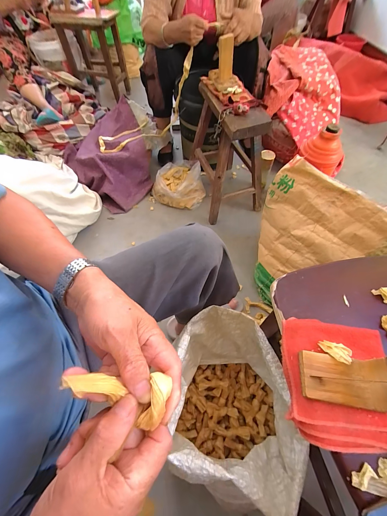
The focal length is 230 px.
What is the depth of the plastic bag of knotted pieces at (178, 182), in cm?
110.7
